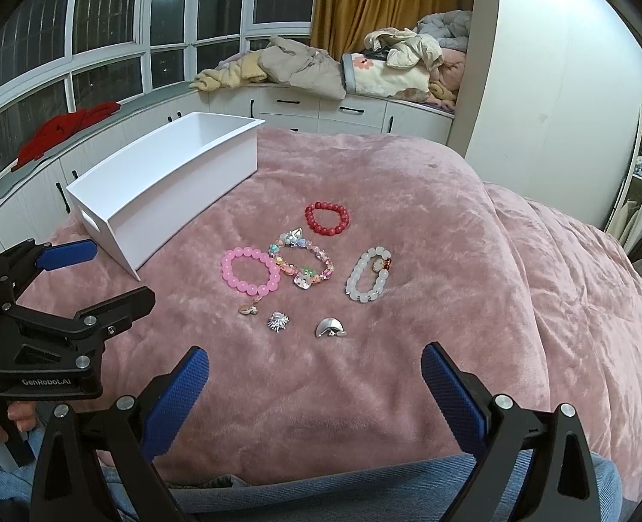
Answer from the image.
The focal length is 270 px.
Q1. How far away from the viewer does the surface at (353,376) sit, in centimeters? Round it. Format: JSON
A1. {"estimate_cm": 20}

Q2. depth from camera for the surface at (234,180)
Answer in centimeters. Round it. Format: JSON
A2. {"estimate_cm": 40}

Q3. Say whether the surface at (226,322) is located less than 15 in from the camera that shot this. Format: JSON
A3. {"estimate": true}

